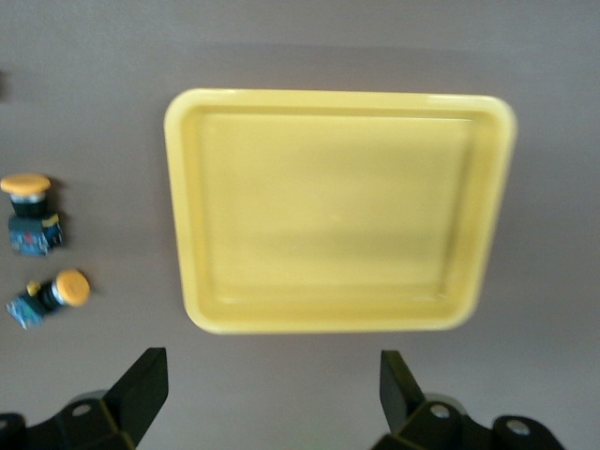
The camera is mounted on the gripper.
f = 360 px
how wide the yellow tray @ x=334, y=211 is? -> 33.5 centimetres.
